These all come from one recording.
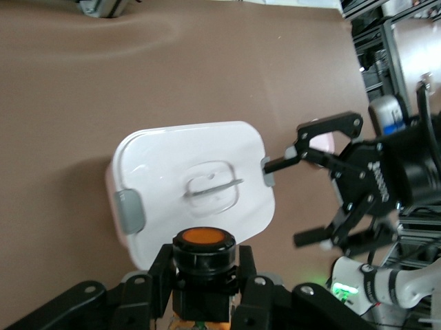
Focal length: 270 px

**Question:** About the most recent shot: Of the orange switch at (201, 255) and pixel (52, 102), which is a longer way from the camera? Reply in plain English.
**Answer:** The farther one is pixel (52, 102).

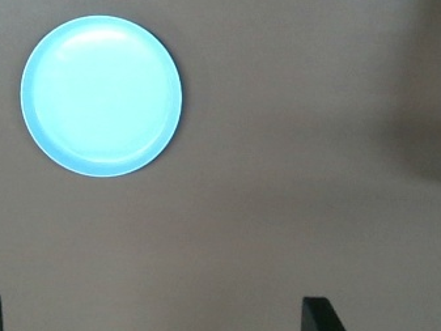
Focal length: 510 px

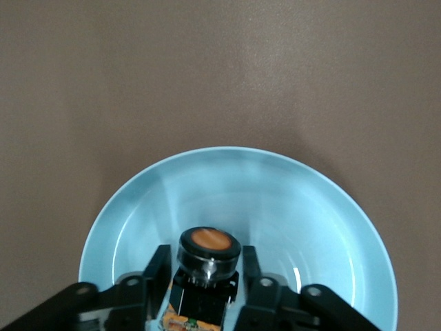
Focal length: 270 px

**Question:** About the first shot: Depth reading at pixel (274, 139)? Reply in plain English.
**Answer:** I'd estimate 84.8 cm.

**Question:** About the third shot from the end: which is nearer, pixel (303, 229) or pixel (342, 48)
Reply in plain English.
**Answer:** Pixel (303, 229), by the look of it.

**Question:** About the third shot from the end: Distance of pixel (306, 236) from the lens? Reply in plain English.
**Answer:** About 28.8 cm.

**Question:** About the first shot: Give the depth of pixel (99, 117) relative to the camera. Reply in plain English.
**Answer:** I'd estimate 52.3 cm.

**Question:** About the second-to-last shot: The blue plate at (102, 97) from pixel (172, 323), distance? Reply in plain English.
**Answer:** roughly 29.9 cm

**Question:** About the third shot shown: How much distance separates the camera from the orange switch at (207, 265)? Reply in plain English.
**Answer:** Approximately 13.8 cm.

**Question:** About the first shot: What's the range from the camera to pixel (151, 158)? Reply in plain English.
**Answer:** Around 42.1 cm.

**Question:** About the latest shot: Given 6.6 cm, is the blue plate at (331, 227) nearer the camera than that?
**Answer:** no

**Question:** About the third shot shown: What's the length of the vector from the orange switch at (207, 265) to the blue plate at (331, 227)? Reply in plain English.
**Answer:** Close to 7.7 cm.

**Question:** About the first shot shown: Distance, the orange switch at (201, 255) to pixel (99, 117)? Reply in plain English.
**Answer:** ~47.4 cm

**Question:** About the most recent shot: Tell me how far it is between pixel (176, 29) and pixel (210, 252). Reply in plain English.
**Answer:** I get 13.0 cm.

